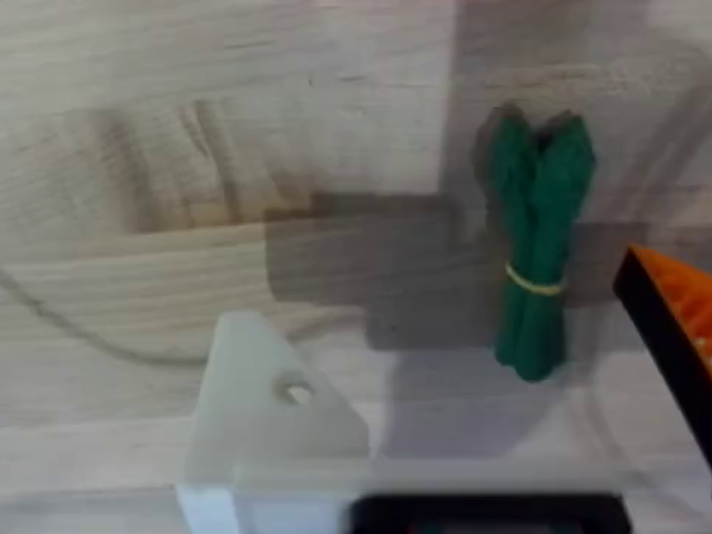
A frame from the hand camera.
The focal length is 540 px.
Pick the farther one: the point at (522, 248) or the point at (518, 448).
The point at (518, 448)
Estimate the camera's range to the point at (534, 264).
Around 18.5 cm
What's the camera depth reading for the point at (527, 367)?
Around 20.4 cm
